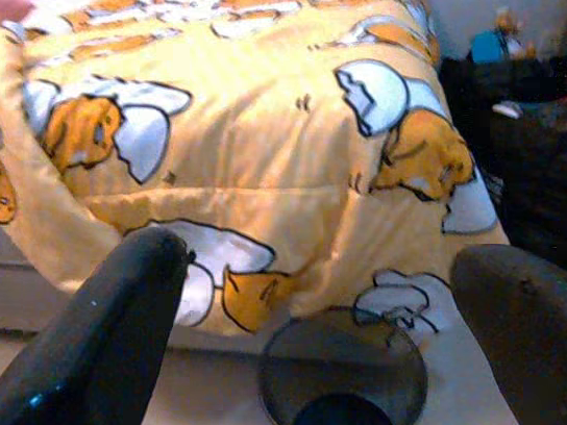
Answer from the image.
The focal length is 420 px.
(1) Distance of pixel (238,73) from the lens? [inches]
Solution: 23.3 in.
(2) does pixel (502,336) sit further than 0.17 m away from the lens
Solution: No.
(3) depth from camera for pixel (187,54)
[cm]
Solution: 66.1 cm.
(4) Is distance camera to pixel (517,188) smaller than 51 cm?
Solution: No.
